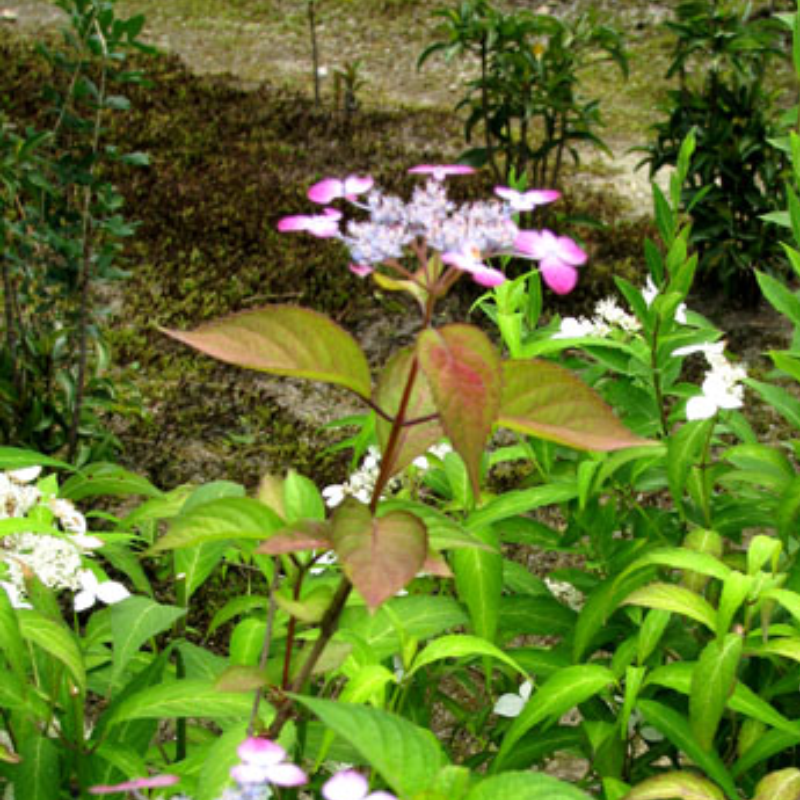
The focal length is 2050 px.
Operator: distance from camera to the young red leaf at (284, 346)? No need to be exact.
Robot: ~654 mm
